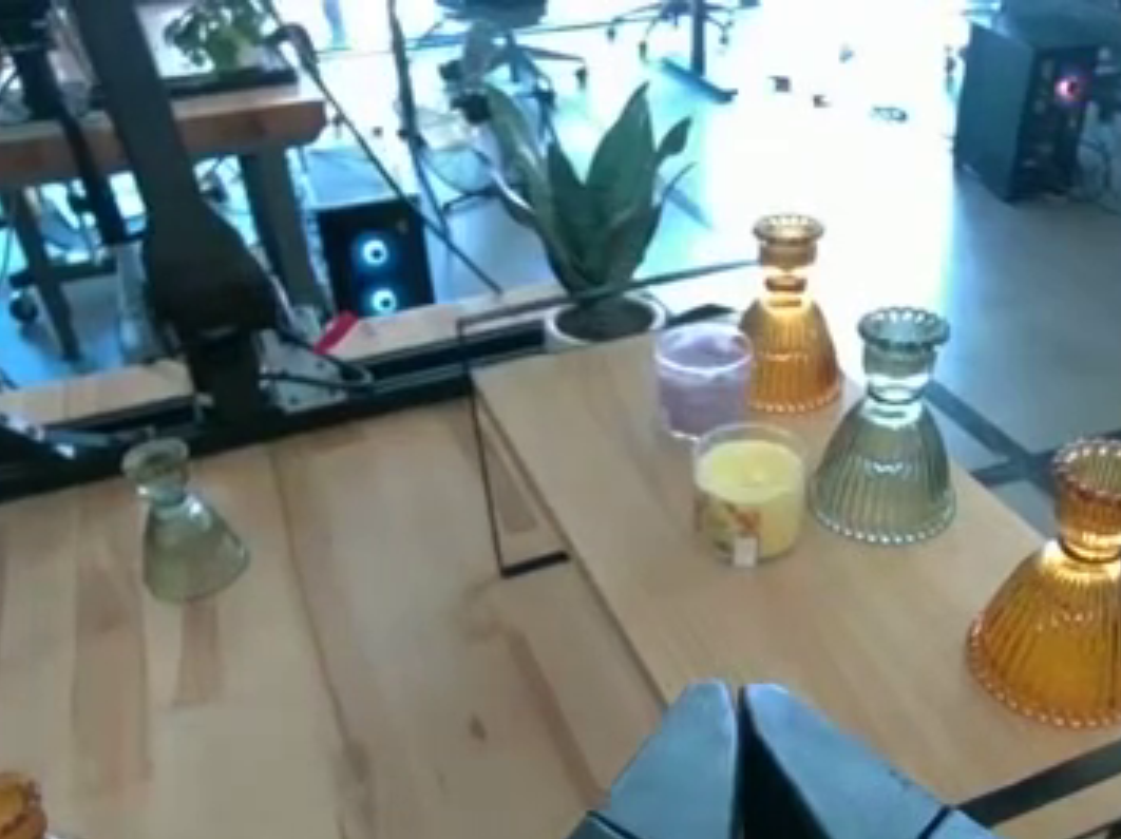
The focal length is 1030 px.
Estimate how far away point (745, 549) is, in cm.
44.1
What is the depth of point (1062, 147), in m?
3.390
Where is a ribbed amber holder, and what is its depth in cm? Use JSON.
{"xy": [1059, 631], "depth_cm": 36.5}
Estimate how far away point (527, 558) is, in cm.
68.3
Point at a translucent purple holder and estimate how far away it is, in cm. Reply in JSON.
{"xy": [701, 349], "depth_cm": 53.4}
